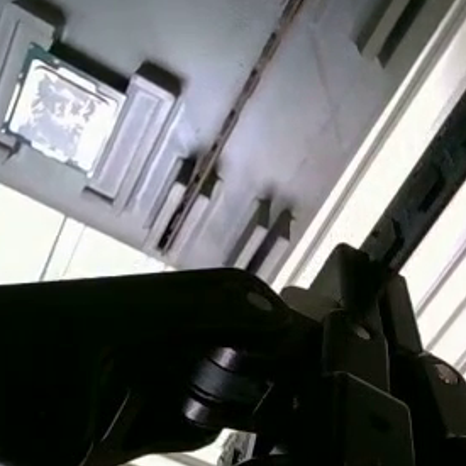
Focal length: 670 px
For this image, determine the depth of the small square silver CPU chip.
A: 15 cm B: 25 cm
B: 25 cm
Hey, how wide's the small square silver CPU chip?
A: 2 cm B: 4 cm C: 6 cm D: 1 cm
B: 4 cm
